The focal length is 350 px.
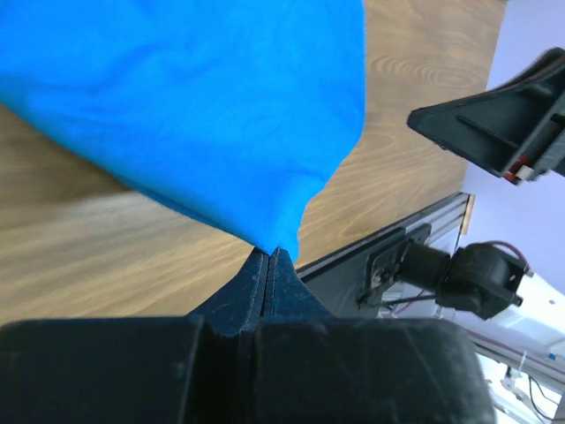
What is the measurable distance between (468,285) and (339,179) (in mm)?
224

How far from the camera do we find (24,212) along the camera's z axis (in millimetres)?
151

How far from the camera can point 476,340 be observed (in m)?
0.693

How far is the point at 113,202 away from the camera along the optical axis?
179mm

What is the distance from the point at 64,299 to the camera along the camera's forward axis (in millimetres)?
174

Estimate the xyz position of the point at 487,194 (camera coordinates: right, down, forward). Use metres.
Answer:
(0.419, -0.046, 0.708)

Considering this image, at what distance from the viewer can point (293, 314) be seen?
78mm

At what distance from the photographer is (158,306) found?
0.716 ft

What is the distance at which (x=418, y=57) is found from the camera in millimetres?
388

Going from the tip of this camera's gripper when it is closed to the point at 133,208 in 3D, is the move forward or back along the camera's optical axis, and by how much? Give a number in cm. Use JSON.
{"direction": "forward", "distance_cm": 3.9}

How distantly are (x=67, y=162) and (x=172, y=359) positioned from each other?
0.521ft

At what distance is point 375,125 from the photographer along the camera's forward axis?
358mm

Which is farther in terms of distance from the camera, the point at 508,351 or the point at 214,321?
the point at 508,351

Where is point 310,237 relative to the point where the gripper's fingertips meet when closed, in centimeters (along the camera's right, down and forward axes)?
(3.0, 0.3, 17.4)

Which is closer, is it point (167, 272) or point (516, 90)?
point (167, 272)

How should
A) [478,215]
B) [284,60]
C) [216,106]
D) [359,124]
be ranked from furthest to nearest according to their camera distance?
[478,215] > [359,124] > [284,60] > [216,106]

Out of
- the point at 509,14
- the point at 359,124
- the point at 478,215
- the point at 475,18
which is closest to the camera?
the point at 359,124

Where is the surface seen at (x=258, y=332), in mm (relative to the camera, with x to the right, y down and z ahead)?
(-3, 13, 39)

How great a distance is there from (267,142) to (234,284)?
15.4 centimetres

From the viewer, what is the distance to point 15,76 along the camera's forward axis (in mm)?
134

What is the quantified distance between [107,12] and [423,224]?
512mm

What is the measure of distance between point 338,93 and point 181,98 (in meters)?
0.139

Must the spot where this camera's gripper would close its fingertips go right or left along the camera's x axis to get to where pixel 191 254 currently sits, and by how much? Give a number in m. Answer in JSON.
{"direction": "left", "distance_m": 0.056}

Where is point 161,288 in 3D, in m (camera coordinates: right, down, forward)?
(-0.077, 0.045, 0.217)

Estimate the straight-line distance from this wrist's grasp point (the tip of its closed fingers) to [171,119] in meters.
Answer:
0.093

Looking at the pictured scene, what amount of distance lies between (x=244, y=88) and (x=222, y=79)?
0.061 feet
